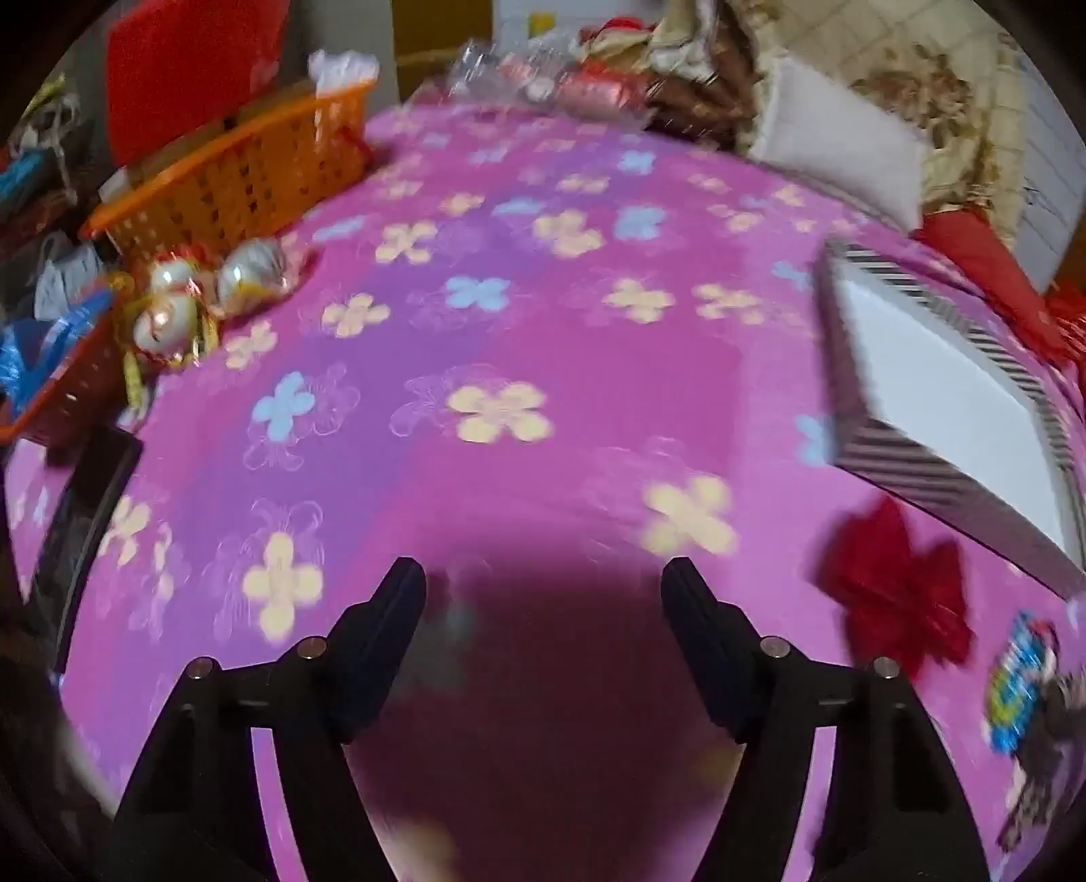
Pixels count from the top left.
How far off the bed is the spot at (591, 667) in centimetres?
0.0
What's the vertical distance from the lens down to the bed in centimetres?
13.6
